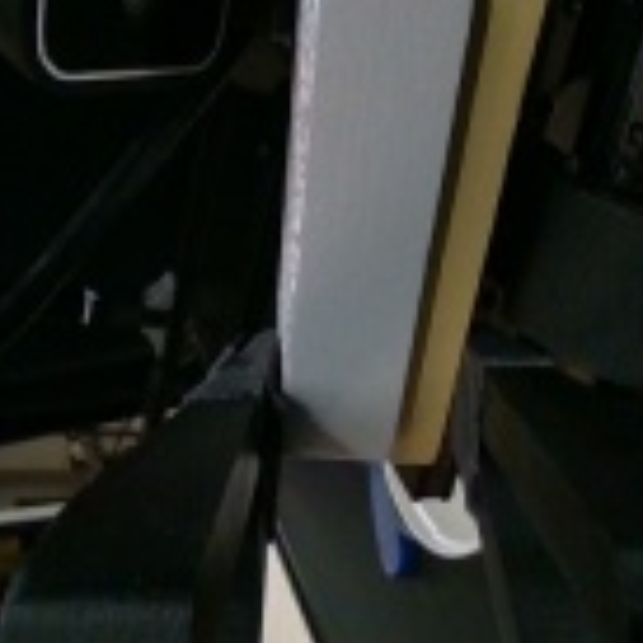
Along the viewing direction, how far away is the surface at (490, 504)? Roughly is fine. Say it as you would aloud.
Twelve centimetres
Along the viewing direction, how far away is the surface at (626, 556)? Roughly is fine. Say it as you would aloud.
Eight centimetres
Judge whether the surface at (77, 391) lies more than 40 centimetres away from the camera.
Yes
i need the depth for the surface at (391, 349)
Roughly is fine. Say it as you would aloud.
Twelve centimetres
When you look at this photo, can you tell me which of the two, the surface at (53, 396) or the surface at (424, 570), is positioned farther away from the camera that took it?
The surface at (53, 396)
